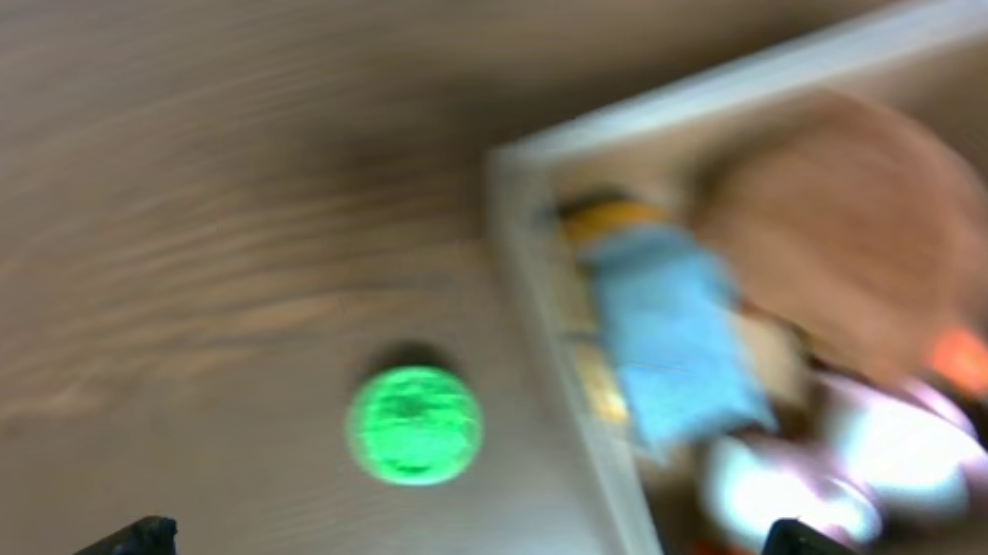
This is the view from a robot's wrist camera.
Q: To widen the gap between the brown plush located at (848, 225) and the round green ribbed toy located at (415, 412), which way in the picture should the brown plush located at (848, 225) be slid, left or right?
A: Right.
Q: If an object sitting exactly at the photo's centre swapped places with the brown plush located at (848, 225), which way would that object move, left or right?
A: Right.
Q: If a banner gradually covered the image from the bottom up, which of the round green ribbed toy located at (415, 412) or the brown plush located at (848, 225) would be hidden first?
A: The round green ribbed toy.
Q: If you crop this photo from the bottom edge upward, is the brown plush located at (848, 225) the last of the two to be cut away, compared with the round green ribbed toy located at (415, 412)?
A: Yes.
